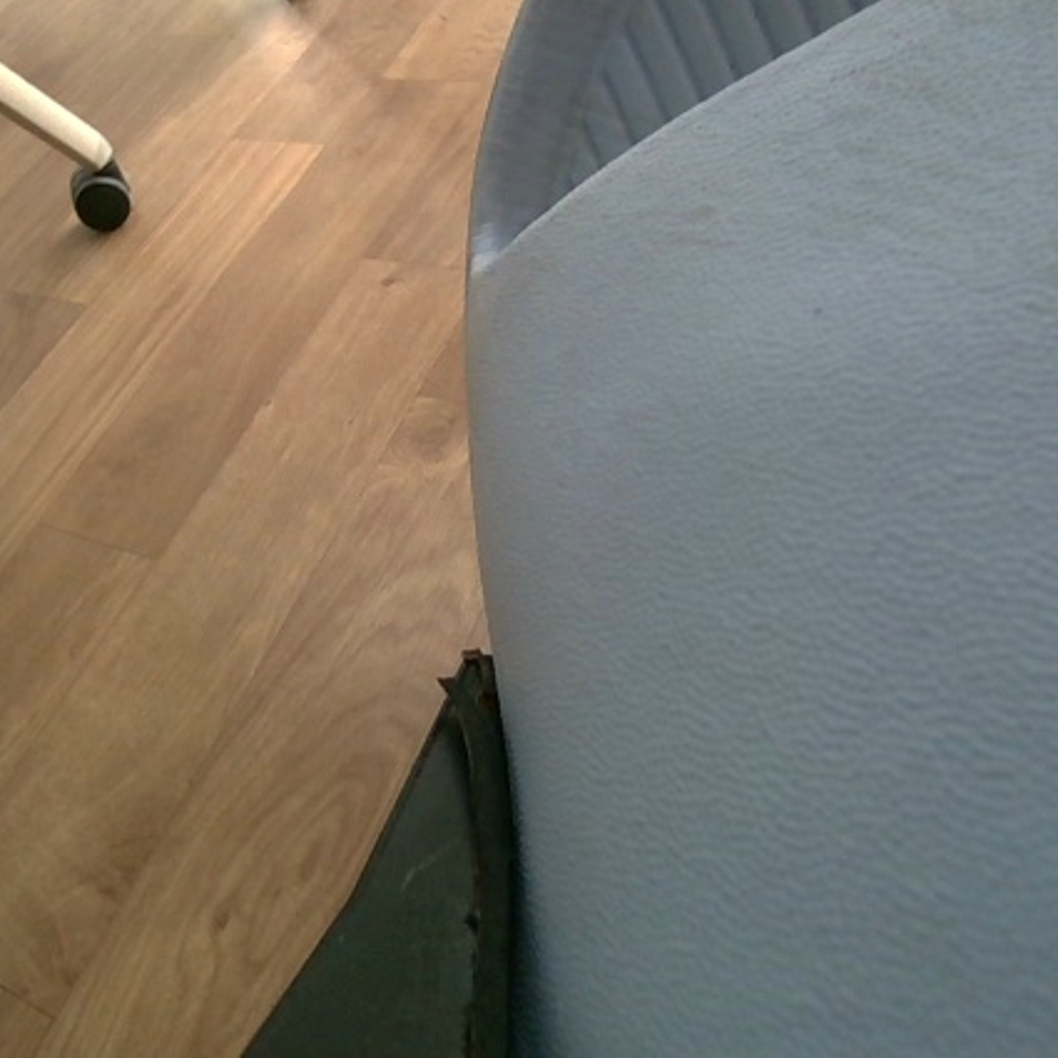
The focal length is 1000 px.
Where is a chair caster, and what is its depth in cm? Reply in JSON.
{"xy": [98, 192], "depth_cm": 93.0}
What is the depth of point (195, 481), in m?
0.729
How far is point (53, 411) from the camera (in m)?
0.818
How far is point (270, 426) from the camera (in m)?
0.743
